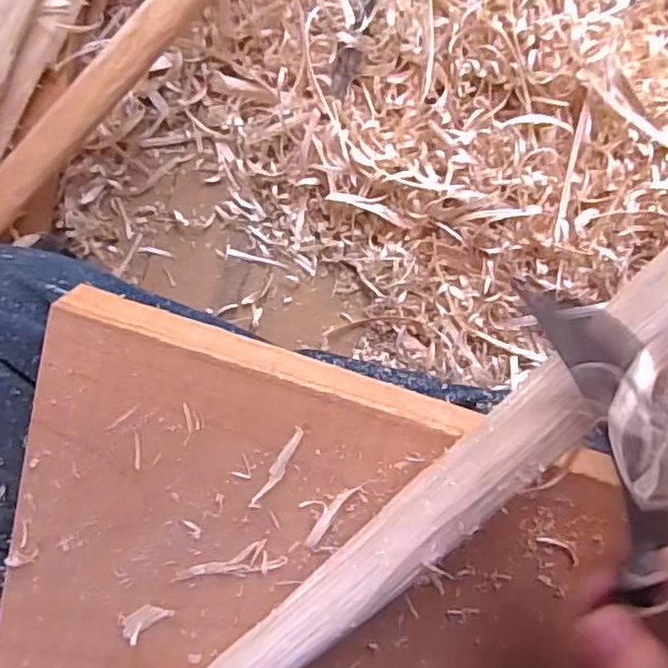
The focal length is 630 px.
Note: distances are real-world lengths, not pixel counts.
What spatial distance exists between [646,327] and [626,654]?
0.11 m

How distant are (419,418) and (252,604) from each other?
0.12 m

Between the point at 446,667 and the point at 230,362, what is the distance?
0.18 meters

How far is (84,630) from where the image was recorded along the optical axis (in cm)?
29.1

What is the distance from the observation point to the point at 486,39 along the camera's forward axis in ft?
1.51

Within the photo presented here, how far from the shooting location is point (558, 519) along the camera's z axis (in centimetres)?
26.7

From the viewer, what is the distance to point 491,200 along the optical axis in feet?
1.55

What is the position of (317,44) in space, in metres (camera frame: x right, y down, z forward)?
(-0.011, -0.210, 0.476)

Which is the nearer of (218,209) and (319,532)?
(319,532)

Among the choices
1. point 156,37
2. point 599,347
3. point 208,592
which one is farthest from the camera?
point 156,37

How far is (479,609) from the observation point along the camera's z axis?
0.926ft

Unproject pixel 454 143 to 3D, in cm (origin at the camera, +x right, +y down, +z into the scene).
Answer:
(8.8, -13.8, 46.9)

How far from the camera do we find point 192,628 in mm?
289

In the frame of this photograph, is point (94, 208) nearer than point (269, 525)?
No

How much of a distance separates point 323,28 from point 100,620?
0.41 meters

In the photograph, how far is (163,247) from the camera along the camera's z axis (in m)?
0.51

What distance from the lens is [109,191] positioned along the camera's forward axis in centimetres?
50.7

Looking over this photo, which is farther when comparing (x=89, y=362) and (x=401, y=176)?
(x=401, y=176)

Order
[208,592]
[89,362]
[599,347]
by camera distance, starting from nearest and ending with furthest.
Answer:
[599,347], [89,362], [208,592]

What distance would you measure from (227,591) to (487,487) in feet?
0.46

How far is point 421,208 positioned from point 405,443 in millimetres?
265

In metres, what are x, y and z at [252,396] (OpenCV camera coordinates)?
(-0.032, 0.025, 0.251)

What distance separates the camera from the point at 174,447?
258 mm
